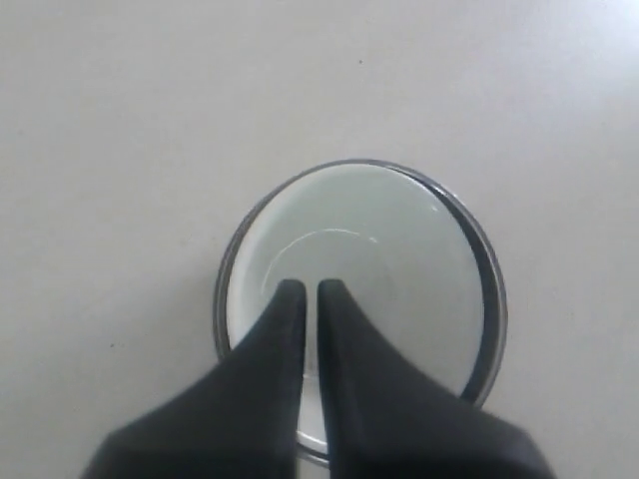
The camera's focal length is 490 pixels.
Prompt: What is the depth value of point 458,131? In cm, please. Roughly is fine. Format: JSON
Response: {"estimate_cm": 35}

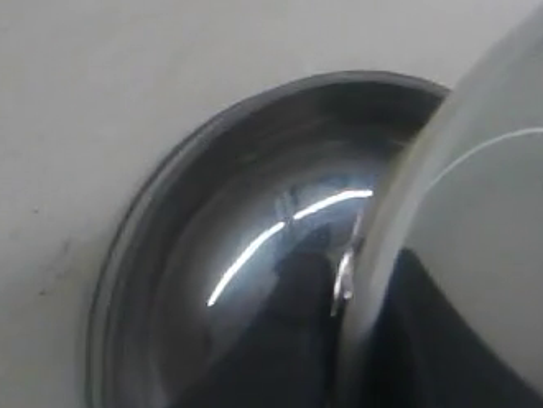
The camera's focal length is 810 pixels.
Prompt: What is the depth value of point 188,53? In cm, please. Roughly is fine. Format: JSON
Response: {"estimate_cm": 28}

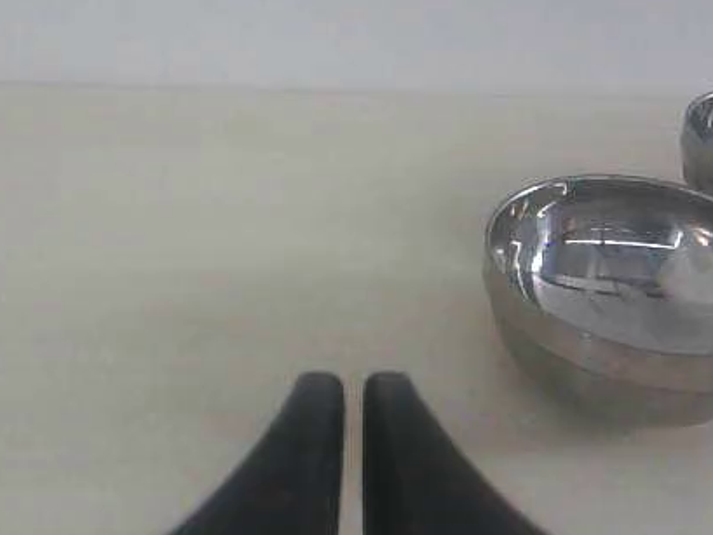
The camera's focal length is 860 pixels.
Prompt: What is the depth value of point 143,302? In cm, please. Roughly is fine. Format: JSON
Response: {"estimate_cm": 45}

